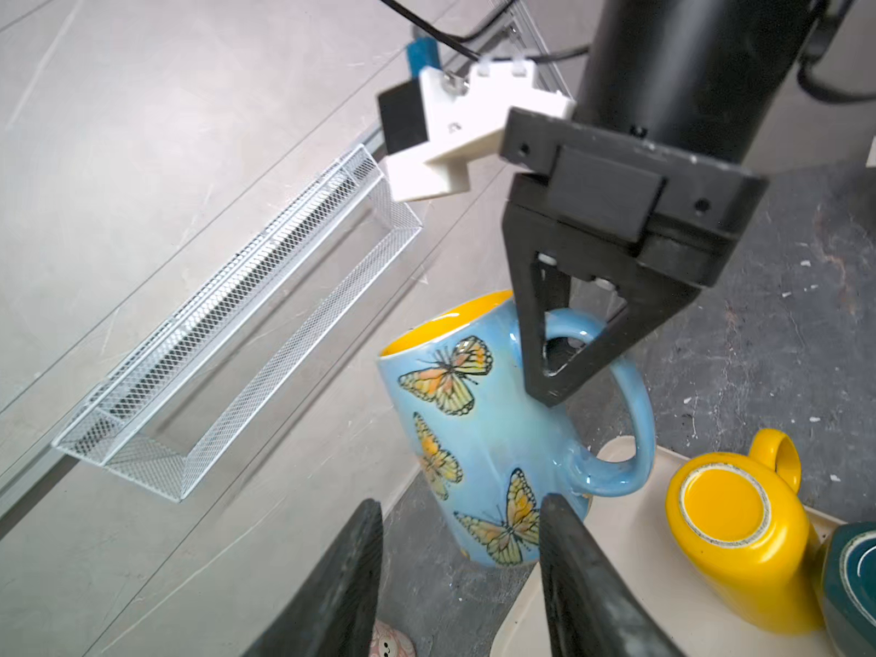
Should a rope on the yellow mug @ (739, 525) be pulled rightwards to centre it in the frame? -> no
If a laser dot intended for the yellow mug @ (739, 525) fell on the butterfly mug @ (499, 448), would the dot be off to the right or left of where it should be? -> left
